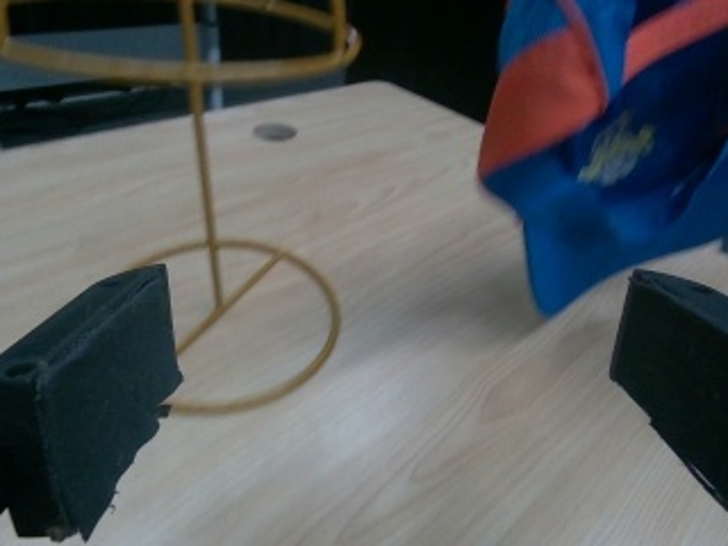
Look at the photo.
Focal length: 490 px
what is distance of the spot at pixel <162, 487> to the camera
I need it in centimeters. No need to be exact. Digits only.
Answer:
23
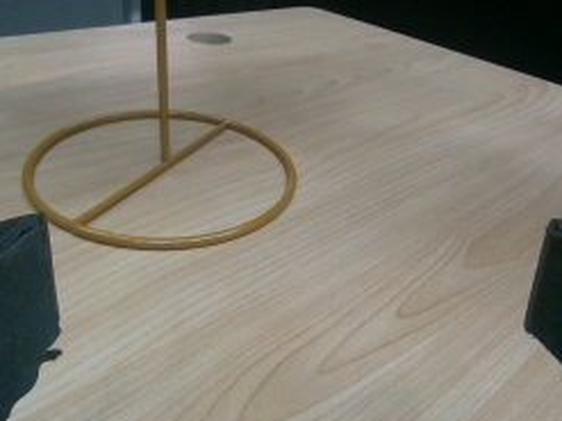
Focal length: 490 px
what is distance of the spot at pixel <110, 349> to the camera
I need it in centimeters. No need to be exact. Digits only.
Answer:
18
